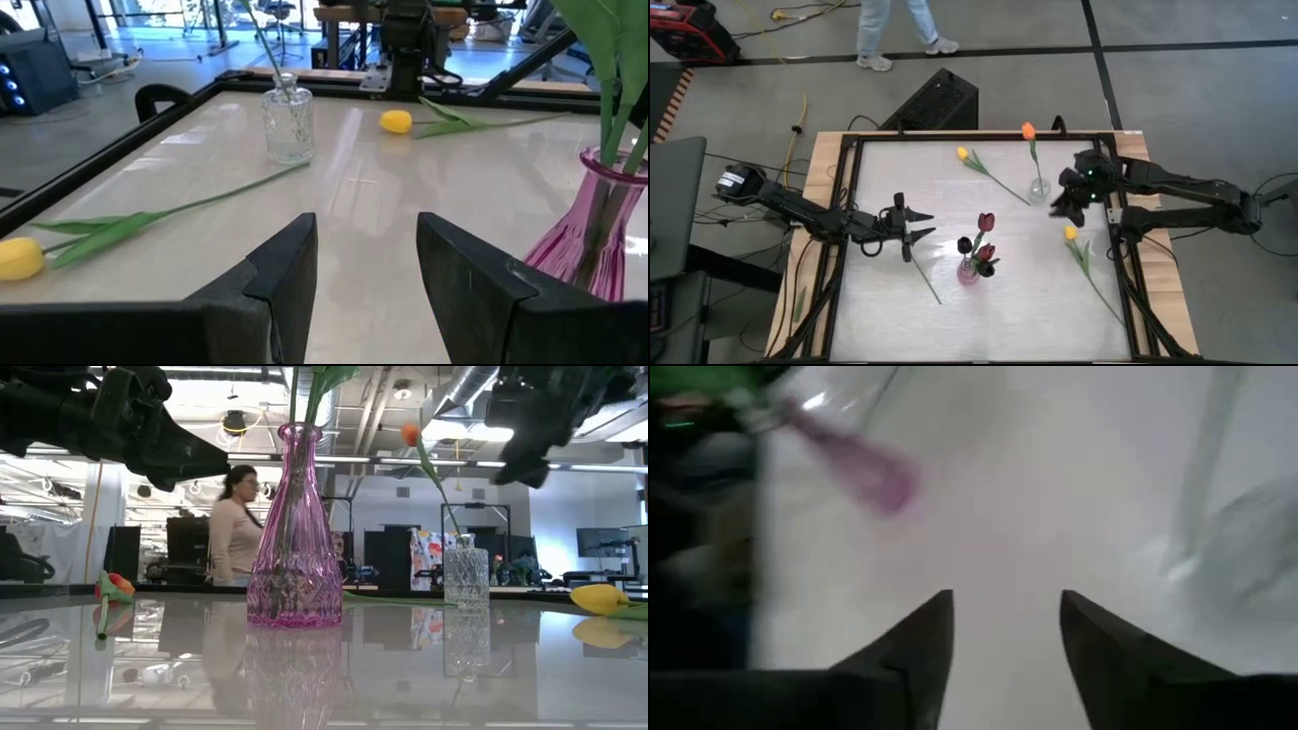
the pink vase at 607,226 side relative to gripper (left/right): right
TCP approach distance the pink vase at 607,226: 64 mm
